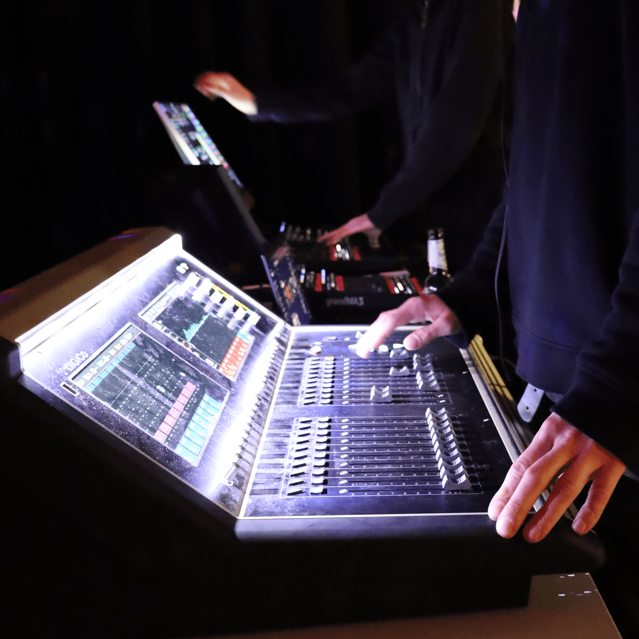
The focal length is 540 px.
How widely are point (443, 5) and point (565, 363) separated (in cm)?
149

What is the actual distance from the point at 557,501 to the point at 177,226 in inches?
46.8

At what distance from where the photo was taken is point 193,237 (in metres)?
1.49

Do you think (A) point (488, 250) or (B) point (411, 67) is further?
(B) point (411, 67)

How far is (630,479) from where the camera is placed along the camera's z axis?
783 millimetres

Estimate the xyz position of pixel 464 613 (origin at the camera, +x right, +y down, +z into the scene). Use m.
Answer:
(0.16, 0.33, 0.60)

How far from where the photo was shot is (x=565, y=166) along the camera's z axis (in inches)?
31.4

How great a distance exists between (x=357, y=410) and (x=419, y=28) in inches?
72.6

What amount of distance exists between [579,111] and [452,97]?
1.11 m

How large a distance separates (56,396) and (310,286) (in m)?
1.09

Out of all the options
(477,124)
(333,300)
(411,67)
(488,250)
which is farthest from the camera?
(411,67)

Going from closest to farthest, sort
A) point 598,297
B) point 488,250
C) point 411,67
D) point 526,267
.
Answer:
point 598,297 < point 526,267 < point 488,250 < point 411,67

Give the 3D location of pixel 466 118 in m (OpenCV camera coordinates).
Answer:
(0.50, -0.68, 1.81)

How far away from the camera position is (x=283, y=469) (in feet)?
2.28

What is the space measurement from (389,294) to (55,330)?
1.04 meters

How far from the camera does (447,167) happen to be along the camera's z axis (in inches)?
74.4

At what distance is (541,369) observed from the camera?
917mm

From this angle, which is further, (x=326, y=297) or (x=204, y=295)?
(x=326, y=297)

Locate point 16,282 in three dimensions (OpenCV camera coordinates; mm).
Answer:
(-995, -120, 1771)

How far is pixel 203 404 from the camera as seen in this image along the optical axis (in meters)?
0.76

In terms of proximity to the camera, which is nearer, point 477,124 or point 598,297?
point 598,297

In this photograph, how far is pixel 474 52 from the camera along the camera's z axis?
1720 millimetres

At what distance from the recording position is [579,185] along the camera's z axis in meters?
0.78
